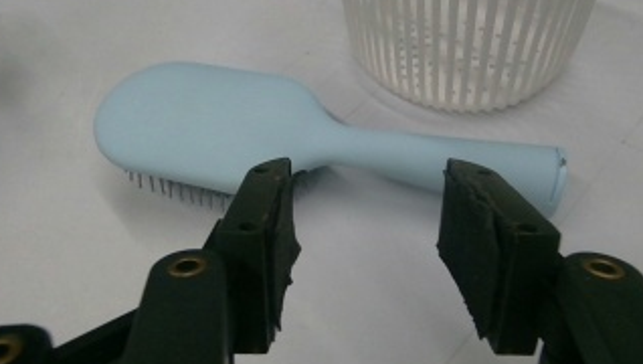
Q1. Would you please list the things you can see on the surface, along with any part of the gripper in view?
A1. Hairbrush, slotted basket, black gripper jaws.

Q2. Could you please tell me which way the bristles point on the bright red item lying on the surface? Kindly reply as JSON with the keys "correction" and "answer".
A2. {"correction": "The bristled item is light blue, not bright red.", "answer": "The bristles point down towards the surface."}

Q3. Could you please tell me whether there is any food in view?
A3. No, there isn't any.

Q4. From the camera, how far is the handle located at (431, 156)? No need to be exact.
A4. 185 mm.

